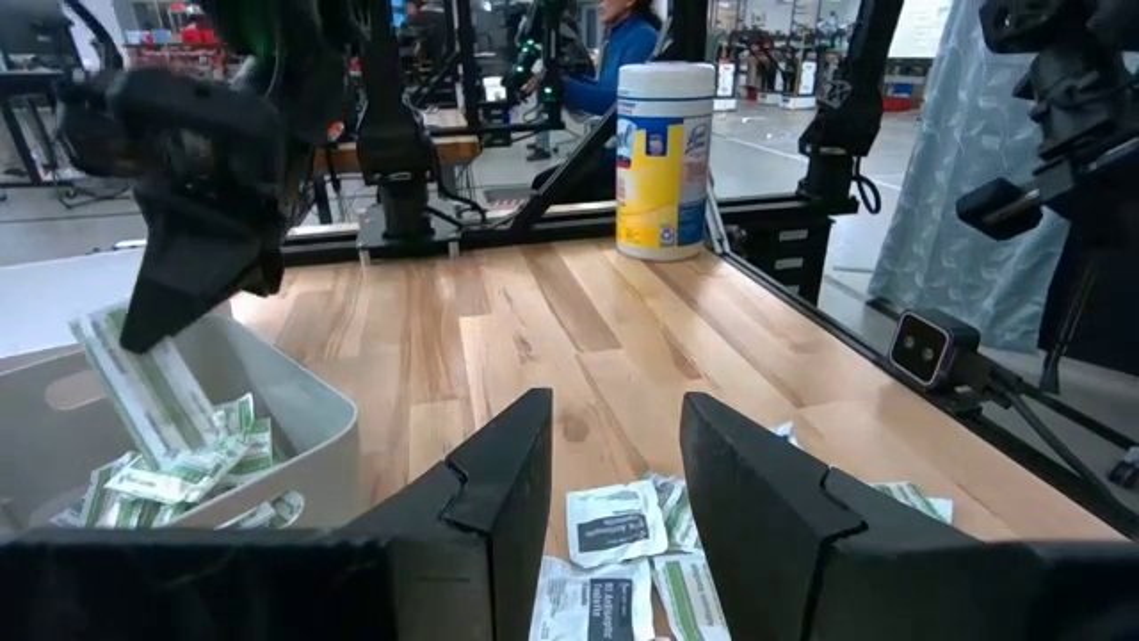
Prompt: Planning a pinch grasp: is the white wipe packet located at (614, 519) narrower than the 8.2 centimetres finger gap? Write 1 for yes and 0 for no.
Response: 1

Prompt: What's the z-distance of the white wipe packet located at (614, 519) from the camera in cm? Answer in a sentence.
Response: Its depth is about 29.8 centimetres.

